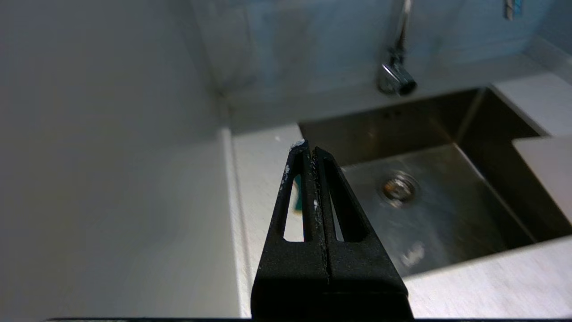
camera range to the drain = 832 mm.
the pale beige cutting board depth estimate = 581 mm.
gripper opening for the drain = 88 mm.
